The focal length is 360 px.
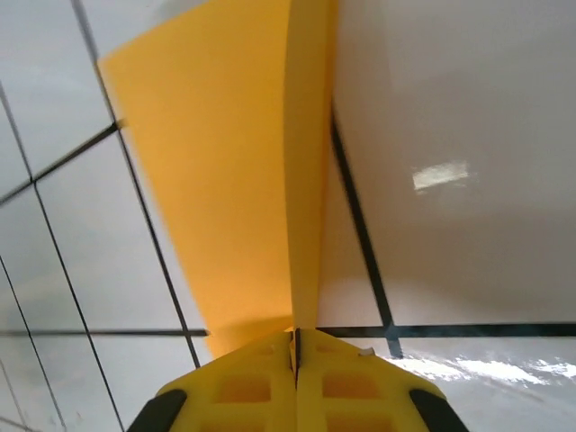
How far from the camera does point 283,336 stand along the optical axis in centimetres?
8.5

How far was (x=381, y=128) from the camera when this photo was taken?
97 mm

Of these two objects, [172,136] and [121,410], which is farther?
[121,410]

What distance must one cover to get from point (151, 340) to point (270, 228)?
0.357ft

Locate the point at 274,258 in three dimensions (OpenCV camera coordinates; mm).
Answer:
(-5, 14, 125)

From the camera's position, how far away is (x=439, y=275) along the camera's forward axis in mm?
98

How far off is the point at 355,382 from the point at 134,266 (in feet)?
0.458

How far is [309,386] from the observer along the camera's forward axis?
0.064 meters

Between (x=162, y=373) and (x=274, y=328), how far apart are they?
9.2 cm

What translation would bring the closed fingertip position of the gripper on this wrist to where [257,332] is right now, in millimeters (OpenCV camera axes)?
(-14, 9, 44)

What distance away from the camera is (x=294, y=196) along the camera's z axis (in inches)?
4.50

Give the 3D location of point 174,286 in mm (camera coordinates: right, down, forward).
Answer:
(-52, 31, 164)

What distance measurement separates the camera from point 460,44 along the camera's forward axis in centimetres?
8.2

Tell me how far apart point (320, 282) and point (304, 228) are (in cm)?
2.0

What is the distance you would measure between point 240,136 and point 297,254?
0.044 meters

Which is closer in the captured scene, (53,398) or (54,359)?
(54,359)

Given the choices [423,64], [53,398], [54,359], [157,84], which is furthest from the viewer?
[53,398]

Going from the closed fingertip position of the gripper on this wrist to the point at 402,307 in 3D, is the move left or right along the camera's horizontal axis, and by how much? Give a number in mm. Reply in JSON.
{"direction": "right", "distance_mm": 32}

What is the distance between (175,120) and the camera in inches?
5.25

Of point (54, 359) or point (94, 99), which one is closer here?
point (94, 99)

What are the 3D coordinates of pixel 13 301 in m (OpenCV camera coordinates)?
(-0.220, 0.066, 0.283)

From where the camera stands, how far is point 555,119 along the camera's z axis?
0.251ft

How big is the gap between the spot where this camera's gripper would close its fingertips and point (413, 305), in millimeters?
38

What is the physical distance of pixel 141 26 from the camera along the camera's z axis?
0.444ft

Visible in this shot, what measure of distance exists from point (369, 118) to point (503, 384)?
0.081 m

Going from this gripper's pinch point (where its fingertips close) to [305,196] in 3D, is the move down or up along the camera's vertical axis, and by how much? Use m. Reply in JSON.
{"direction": "up", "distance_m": 0.042}

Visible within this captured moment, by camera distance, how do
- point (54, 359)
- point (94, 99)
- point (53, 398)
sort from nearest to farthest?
point (94, 99) → point (54, 359) → point (53, 398)
